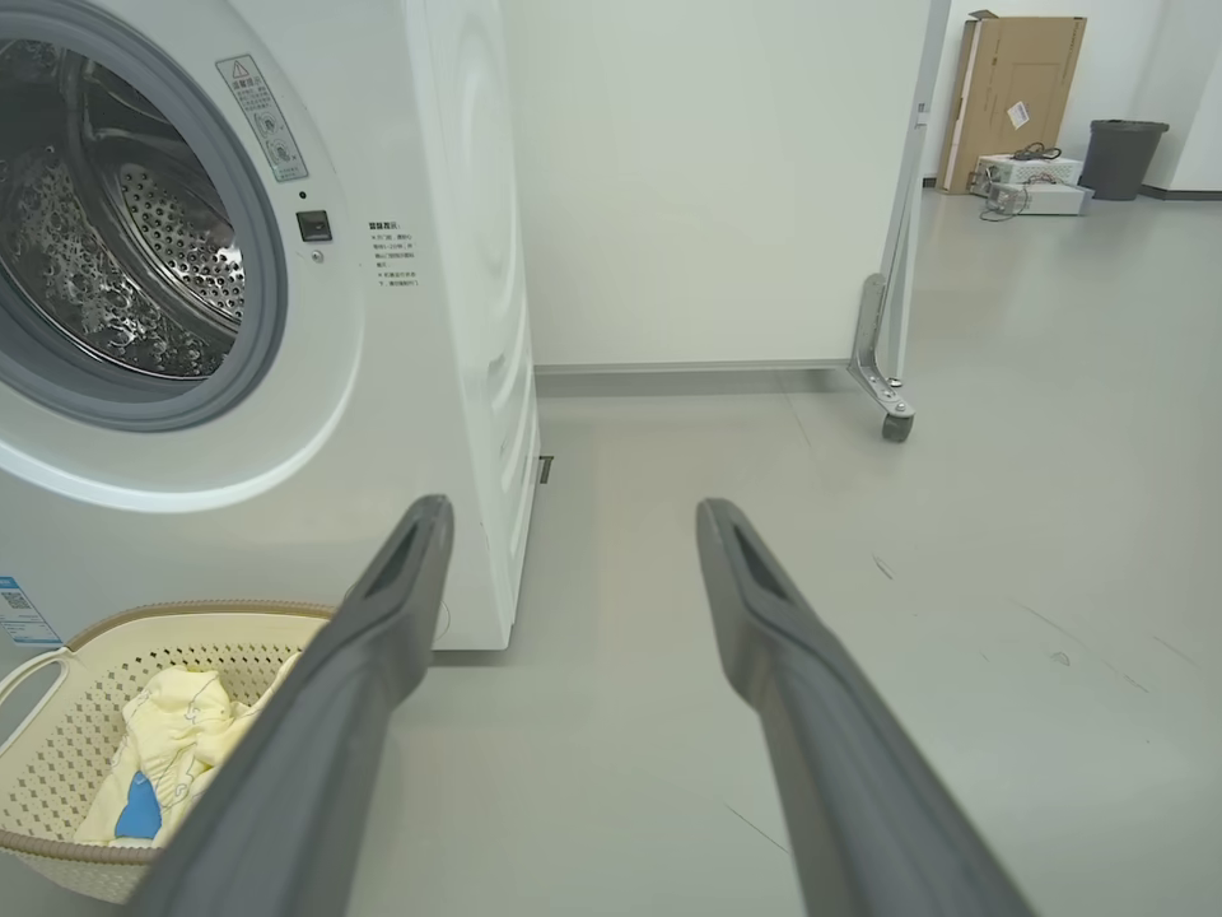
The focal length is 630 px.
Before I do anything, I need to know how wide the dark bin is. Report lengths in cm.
23
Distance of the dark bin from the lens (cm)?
229
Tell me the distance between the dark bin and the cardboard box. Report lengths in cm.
49
